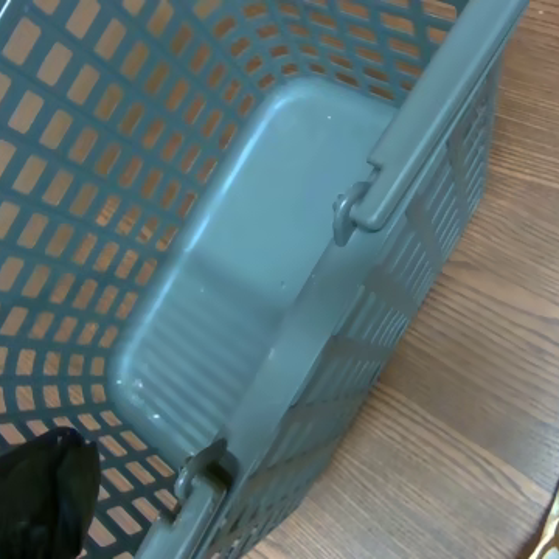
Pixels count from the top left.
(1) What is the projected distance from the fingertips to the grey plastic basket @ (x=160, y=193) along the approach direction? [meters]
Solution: ~0.356 metres.
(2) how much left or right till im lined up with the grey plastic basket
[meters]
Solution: 0.150 metres left.
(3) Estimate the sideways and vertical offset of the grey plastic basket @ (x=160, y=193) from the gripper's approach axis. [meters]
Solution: 0.150 metres left / 0.053 metres down.
